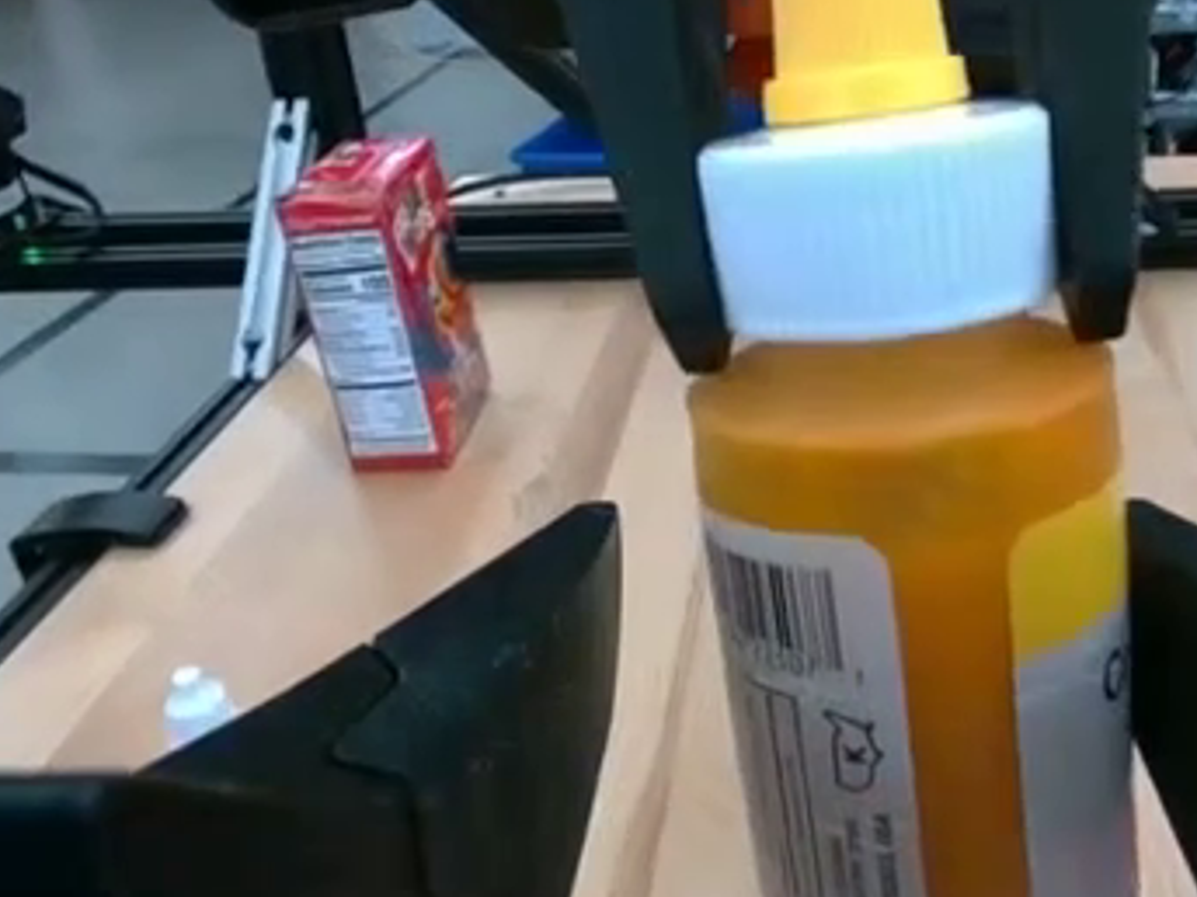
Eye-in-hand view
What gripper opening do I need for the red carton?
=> 6.3cm
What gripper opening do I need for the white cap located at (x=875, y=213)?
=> 1.5cm
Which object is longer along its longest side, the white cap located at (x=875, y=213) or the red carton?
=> the red carton
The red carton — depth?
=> 41.0cm
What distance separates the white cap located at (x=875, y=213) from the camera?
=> 7.8cm
